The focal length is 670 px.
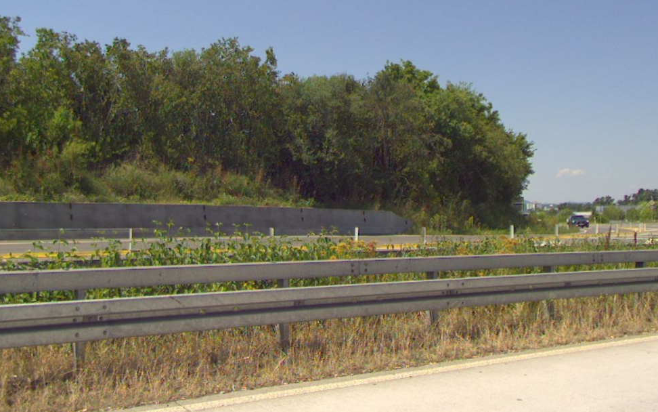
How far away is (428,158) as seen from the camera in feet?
131

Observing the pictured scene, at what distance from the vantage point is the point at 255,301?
6.00 meters

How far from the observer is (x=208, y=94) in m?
28.0

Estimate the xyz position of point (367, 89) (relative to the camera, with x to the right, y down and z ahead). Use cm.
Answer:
(199, -608, 3678)

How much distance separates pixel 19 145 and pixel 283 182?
455 inches

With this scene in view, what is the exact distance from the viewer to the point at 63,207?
20067 mm

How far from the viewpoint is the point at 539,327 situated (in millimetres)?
8037

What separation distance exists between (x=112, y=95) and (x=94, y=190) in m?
6.29

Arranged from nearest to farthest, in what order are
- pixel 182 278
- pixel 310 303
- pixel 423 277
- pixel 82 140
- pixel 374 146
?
pixel 182 278 < pixel 310 303 < pixel 423 277 < pixel 82 140 < pixel 374 146

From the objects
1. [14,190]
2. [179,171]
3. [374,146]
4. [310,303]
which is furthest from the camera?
[374,146]

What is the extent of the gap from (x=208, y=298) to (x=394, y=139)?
1326 inches

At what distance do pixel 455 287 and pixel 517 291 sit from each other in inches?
38.3

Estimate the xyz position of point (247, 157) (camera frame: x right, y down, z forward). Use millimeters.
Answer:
(-3589, -2020, 28881)

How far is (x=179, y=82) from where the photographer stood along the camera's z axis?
2718 centimetres

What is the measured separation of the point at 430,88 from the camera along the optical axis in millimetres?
40311

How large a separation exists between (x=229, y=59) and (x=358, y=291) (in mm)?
21561

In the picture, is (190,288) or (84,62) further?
(84,62)

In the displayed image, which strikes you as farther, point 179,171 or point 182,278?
point 179,171

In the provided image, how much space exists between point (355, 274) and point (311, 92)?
866 inches

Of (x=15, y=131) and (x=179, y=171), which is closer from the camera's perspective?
(x=15, y=131)

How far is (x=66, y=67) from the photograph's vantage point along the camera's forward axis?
970 inches

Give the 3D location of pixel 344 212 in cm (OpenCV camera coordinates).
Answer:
(62, 28, 3023)

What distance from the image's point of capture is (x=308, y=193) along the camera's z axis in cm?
2830
